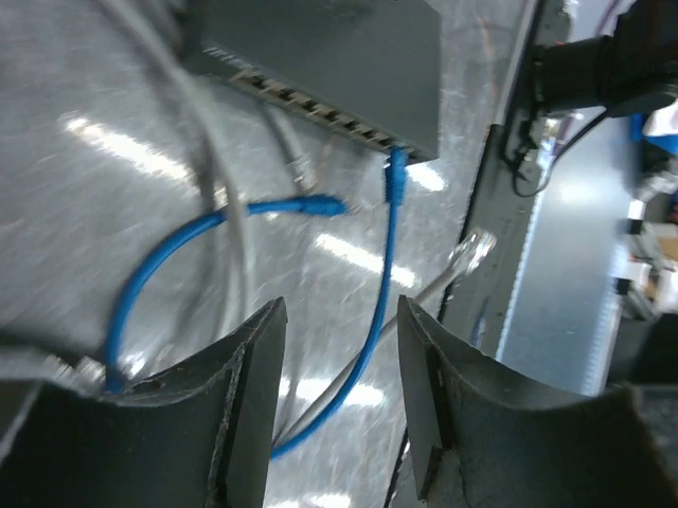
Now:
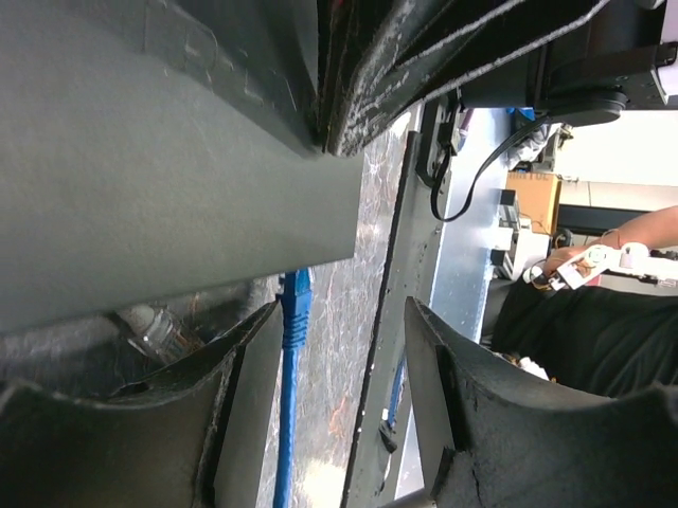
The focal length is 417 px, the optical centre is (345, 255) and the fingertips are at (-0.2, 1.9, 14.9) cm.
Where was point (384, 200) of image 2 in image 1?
[464, 166]
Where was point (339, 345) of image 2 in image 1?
[418, 257]
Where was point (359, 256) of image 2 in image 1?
[439, 198]
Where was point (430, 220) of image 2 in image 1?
[513, 200]
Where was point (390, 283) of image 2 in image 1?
[470, 233]
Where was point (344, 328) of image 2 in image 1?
[423, 246]
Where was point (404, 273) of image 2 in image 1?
[484, 233]
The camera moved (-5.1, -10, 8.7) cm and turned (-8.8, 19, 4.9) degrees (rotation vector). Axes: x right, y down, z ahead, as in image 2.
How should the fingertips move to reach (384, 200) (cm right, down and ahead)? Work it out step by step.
In image 1: (464, 166)
Lens distortion: small
With the camera's turn undone = (464, 166) rotated by (8.8, -19, -4.9) degrees = (314, 96)
Shift in y = 96 - 200 = -104 px
Pixels from centre = 96 - 255 = -159 px
Depth = (focal length × move down - pixels from centre × move ahead) / shift = (417 × (-10) - (-159) × 8.7) / (-104) = (-4170 - (-1383.3)) / (-104) = -2786.7 / (-104) = 26.8 cm
Right of the camera = (x - centre x) × depth / focal length = (384 - 345) × 26.8 / 417 = 2.5 cm
Down from the camera = (y - centre y) × depth / focal length = (200 - 255) × 26.8 / 417 = -3.5 cm
Offset = (right, down, depth) - fingertips = (2.5, -3.5, 26.8) - (-0.2, 1.9, 14.9) = (2.7, -5.4, 11.9) cm
Is that point where the fingertips would close? no
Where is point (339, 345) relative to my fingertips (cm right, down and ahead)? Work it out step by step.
In image 1: (418, 257)
Lens distortion: small
With the camera's turn undone = (418, 257) rotated by (8.8, -19, -4.9) degrees = (275, 192)
Shift in y = 192 - 345 = -153 px
Pixels from centre = 192 - 255 = -63 px
Depth = (focal length × move down - pixels from centre × move ahead) / shift = (417 × (-10) - (-63) × 8.7) / (-153) = (-4170 - (-548.1)) / (-153) = -3621.9 / (-153) = 23.7 cm
Right of the camera = (x - centre x) × depth / focal length = (339 - 345) × 23.7 / 417 = -0.3 cm
Down from the camera = (y - centre y) × depth / focal length = (345 - 255) × 23.7 / 417 = 5.1 cm
Offset = (right, down, depth) - fingertips = (-0.3, 5.1, 23.7) - (-0.2, 1.9, 14.9) = (-0.1, 3.2, 8.8) cm
Is that point where the fingertips would close? no
